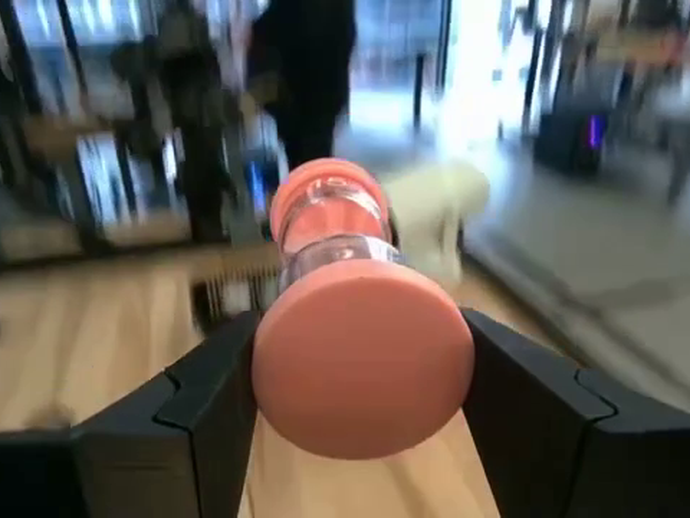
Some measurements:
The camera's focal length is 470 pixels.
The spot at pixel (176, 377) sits 0.071 meters from the camera.
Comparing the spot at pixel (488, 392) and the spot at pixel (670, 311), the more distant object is the spot at pixel (670, 311).
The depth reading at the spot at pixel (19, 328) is 0.565 meters.
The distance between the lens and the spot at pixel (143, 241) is 0.726 meters.
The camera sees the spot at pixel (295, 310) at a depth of 0.085 meters.
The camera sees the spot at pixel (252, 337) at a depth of 0.089 meters.
